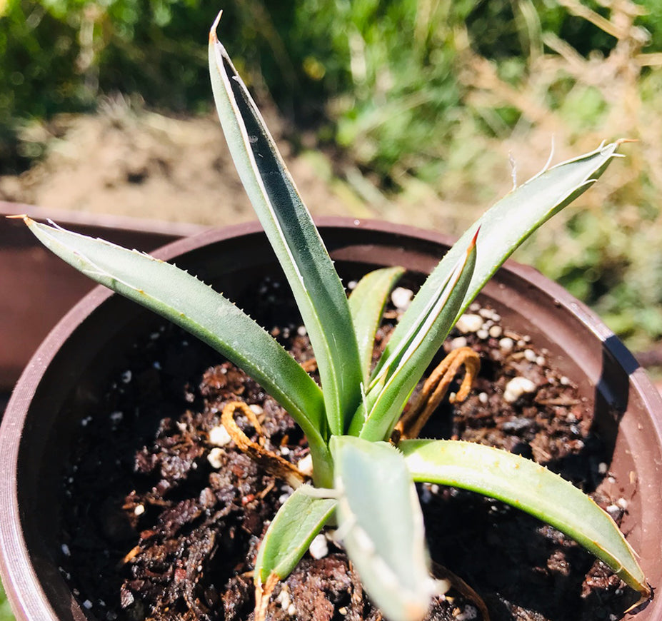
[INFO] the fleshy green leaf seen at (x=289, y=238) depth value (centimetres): 19
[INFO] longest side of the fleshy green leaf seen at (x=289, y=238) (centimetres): 10
